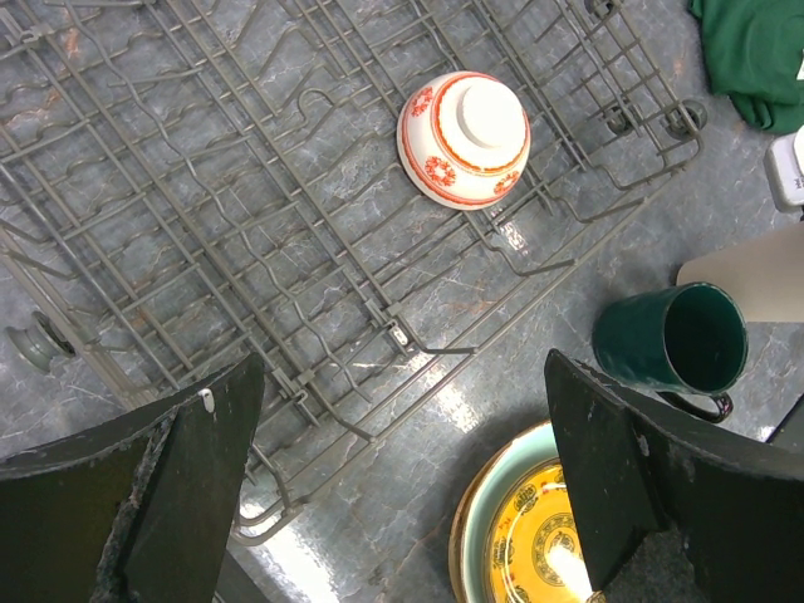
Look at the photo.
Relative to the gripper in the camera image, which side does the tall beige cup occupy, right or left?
right

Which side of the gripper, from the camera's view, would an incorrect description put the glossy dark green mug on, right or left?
left

